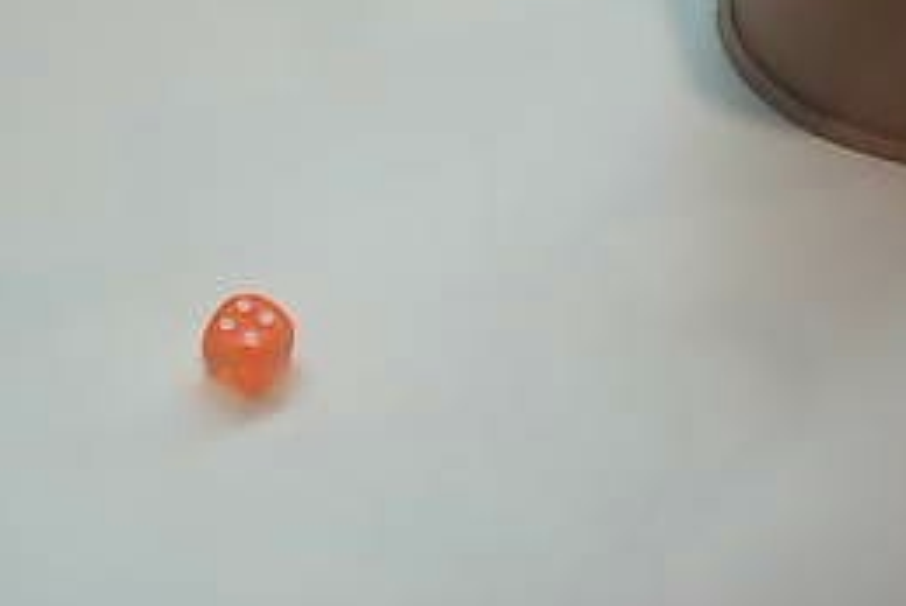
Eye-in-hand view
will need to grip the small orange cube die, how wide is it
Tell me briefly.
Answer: I'd say 1.5 cm.
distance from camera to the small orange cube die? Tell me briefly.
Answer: Maybe 25.7 cm.
